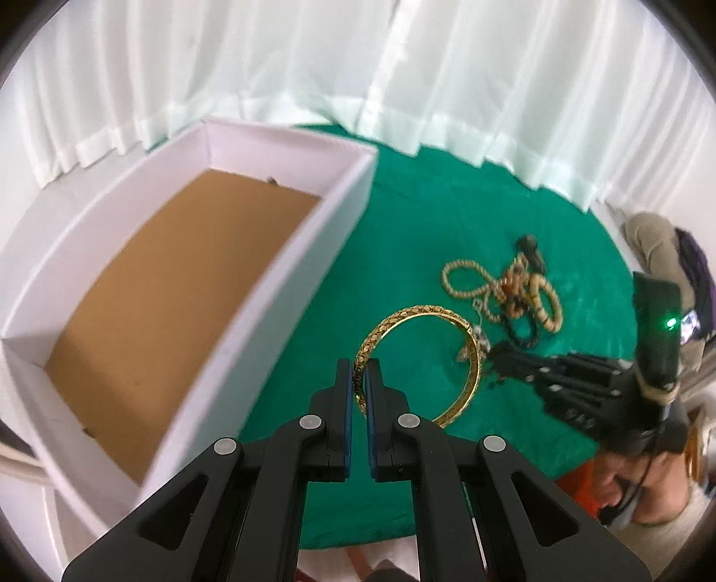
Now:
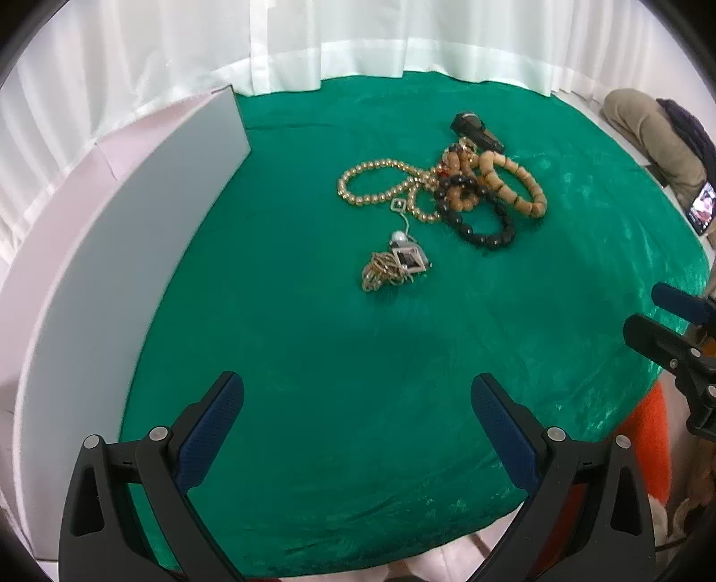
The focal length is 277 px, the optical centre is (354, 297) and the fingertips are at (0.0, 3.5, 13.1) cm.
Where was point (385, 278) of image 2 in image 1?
[470, 358]
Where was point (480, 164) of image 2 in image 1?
[530, 285]
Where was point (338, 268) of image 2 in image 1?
[440, 342]
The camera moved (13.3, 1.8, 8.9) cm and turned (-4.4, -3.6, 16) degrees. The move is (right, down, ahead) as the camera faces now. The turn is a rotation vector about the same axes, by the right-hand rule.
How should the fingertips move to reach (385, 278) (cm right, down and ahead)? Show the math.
In image 1: (470, 358)
Lens distortion: too large to triangulate
Depth ~ 18.2 cm
Right of the camera = (x - centre x) * depth / focal length = (385 - 354) * 18.2 / 277 = 2.0 cm
Down from the camera = (y - centre y) * depth / focal length = (278 - 297) * 18.2 / 277 = -1.2 cm
Offset = (right, down, depth) - fingertips = (2.0, -1.2, 18.2) - (0.0, 3.5, 13.1) = (2.0, -4.7, 5.1) cm
Would closing now pinch that exact spot? no
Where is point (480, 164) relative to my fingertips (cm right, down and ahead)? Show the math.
In image 1: (530, 285)
Lens distortion: too large to triangulate
Depth ~ 22.8 cm
Right of the camera ~ 12.3 cm
Down from the camera ~ -13.0 cm
Offset = (right, down, depth) - fingertips = (12.3, -13.0, 22.8) - (0.0, 3.5, 13.1) = (12.3, -16.5, 9.7) cm
Would closing now pinch that exact spot? no
